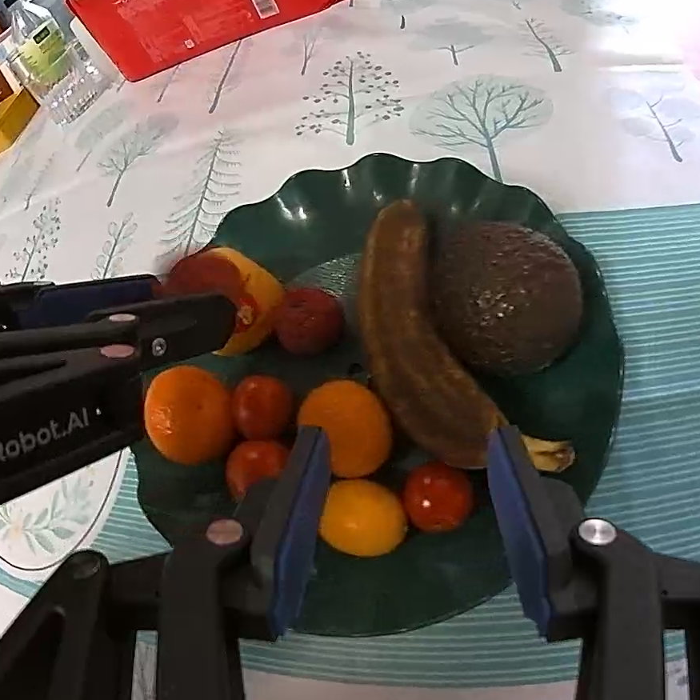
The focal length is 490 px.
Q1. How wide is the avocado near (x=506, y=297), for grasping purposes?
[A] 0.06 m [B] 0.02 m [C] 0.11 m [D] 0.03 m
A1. [A] 0.06 m

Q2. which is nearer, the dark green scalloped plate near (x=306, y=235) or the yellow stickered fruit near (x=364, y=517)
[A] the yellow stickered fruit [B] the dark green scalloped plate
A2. [A] the yellow stickered fruit

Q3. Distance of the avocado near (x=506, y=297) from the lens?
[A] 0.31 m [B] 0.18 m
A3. [B] 0.18 m

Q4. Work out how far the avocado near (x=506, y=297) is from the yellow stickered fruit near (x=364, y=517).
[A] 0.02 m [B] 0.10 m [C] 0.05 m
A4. [B] 0.10 m

